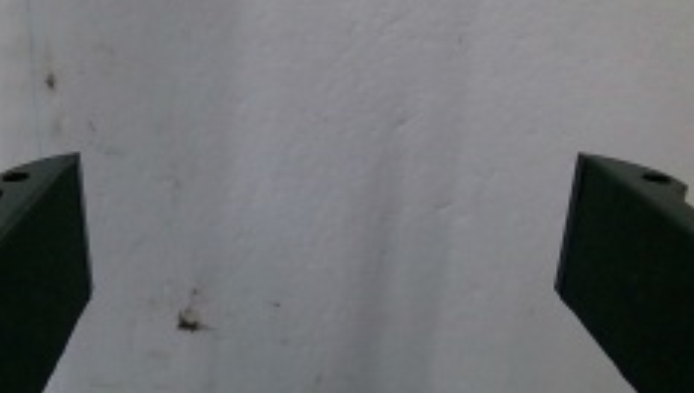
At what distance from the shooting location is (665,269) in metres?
0.088

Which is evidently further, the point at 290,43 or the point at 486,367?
the point at 486,367

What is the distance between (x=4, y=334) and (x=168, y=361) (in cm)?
11.3

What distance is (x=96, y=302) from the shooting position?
176 millimetres

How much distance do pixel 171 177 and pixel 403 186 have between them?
62 mm

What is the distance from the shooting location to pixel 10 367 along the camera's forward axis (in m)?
0.073

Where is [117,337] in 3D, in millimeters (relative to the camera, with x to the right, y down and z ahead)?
(-65, 40, 179)

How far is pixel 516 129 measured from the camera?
170mm

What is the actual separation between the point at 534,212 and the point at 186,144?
93 mm

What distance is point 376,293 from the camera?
179 mm

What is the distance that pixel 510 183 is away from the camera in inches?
6.83

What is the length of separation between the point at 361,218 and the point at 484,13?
6.0 cm

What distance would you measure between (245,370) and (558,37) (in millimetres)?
121

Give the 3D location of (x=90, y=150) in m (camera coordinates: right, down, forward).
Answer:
(-0.069, -0.012, 0.167)

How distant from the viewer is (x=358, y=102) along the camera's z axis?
167mm

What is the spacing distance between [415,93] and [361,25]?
22mm

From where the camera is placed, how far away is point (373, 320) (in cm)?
18.0

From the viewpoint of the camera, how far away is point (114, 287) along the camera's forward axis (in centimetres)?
17.5

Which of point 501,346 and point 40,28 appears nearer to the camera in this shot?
point 40,28

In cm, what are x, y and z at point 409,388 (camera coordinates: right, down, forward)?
(1.7, 5.4, 18.5)
